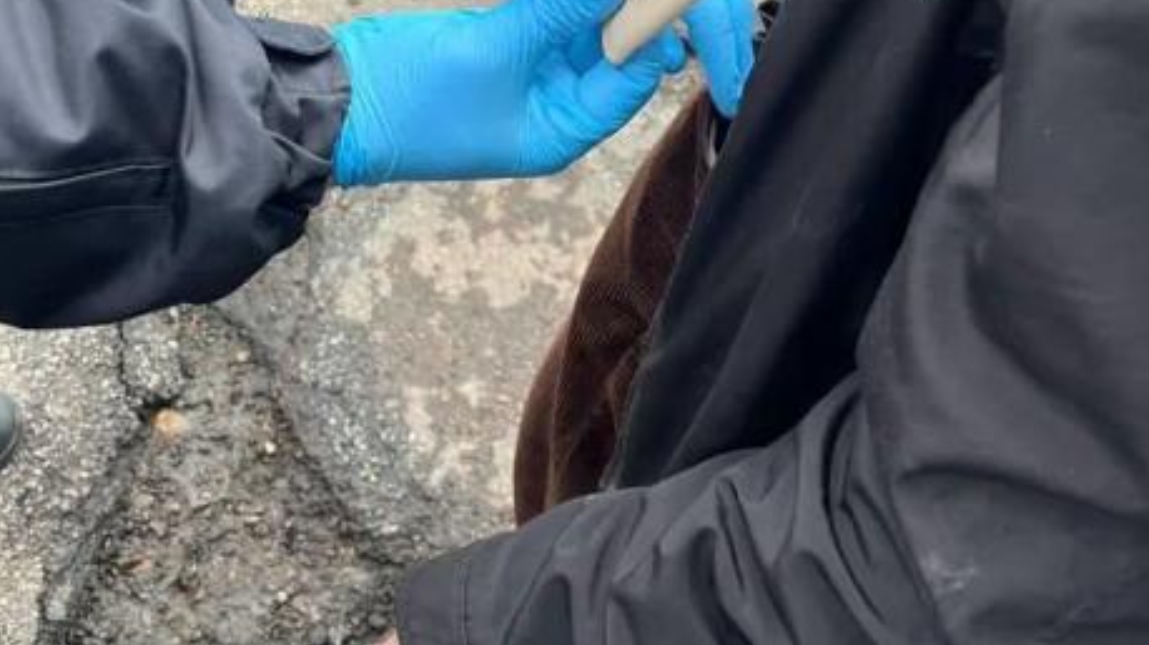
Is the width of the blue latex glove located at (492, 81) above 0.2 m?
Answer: nope
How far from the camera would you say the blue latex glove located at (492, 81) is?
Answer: 1.49 m
